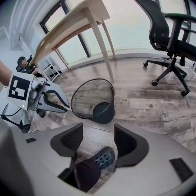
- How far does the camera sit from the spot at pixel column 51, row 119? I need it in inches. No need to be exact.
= 25
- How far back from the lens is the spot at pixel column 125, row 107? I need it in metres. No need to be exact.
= 0.45
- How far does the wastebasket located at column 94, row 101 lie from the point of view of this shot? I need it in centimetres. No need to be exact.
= 59
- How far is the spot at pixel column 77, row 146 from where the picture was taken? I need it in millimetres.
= 68
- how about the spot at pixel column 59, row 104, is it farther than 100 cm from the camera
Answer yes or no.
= no
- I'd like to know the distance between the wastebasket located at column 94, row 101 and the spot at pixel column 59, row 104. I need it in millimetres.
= 537
